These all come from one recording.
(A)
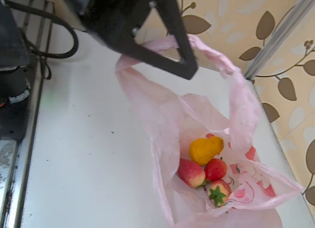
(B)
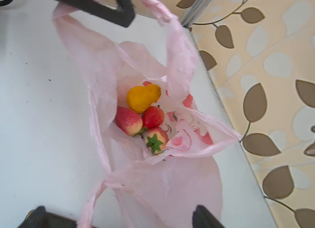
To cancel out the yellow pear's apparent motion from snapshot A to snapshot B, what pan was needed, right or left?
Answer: Left.
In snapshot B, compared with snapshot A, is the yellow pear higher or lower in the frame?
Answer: Higher.
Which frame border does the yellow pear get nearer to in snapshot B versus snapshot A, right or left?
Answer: Left.
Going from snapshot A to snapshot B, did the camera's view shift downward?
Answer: Yes.
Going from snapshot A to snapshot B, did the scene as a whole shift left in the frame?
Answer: Yes.
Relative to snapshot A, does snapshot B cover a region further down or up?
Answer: Down.
